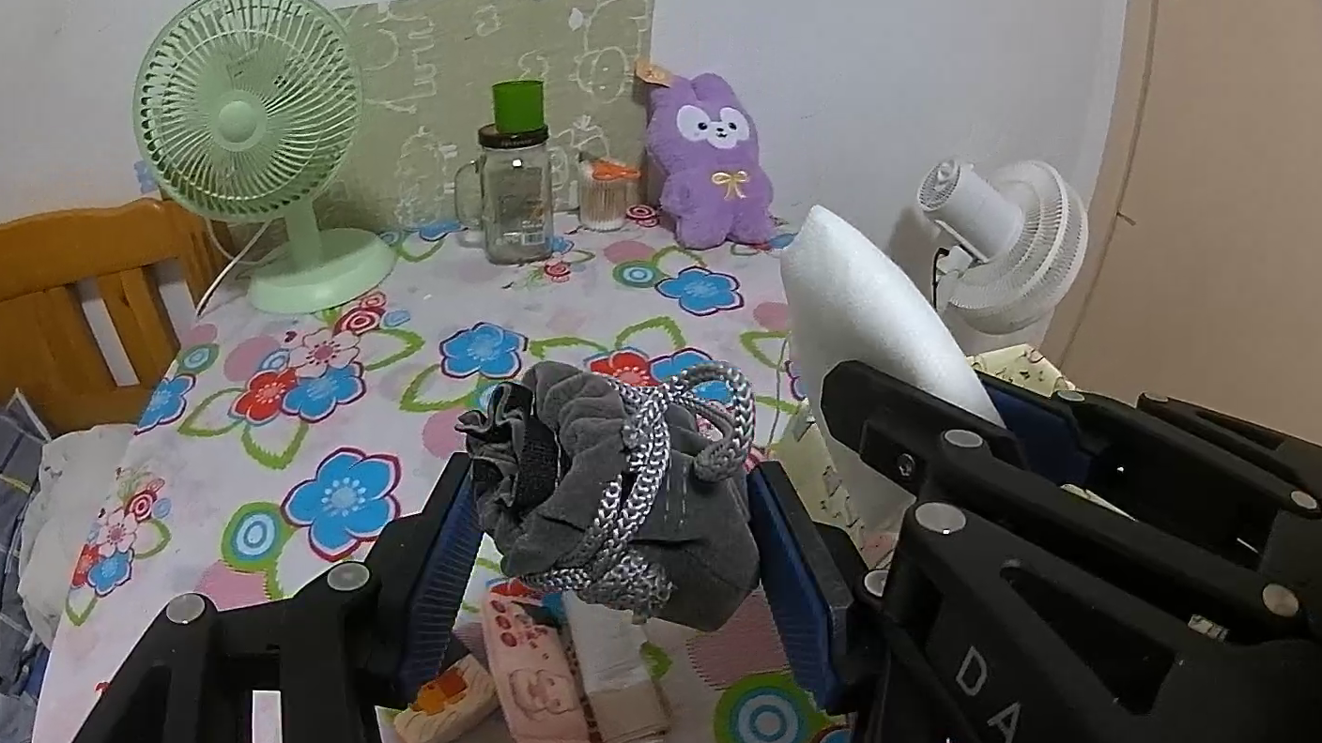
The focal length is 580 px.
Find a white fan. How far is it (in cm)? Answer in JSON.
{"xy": [1015, 223], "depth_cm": 69.5}
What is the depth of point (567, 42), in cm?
63.1
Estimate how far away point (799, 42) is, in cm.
69.2
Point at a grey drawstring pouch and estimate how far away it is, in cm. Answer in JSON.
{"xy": [603, 493], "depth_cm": 8.7}
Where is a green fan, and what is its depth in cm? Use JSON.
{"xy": [248, 87], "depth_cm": 36.5}
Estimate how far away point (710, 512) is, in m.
0.093
